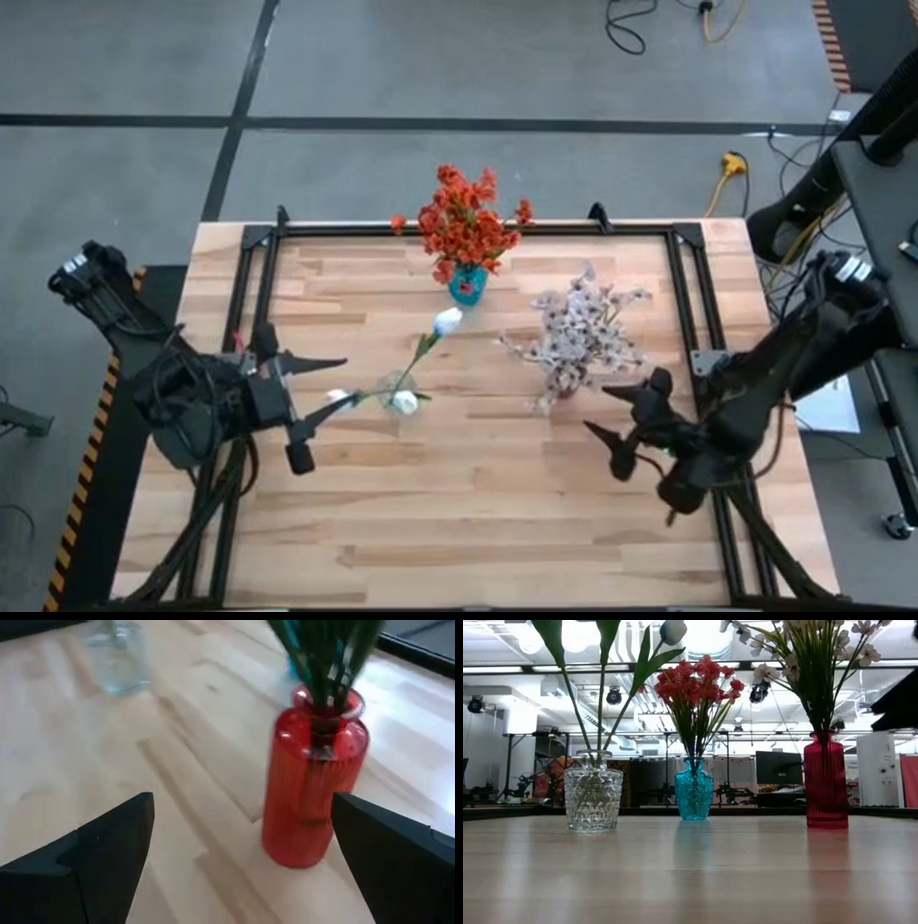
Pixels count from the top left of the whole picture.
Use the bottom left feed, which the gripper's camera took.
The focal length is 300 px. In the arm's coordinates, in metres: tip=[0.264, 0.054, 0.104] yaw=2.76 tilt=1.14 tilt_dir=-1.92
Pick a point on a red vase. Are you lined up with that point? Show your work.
Red vase: pixel (311, 788)
Going straight down, the gripper lands at: (251, 916)
Error right in the image ≈ 0.036 m
Error up in the image ≈ 0.039 m
Image right, in the arm's axes = (cos(yaw), sin(yaw)) = (cos(2.76), sin(2.76)) = (-0.928, 0.372)
Image up, in the arm's axes = (-sin(yaw), cos(yaw)) = (-0.372, -0.928)
Move = error right × image right + error up × image up = 0.036 × (-0.928, 0.372) + 0.039 × (-0.372, -0.928) = (-0.048, -0.023) m
New position = tip + move = (0.264, 0.054) + (-0.048, -0.023) = (0.216, 0.031) m
Length of the move = √((-0.048)² + (-0.023)²) = 0.053 m
Lined up (within 0.02 m)? 0.053 ≥ 0.02, so no
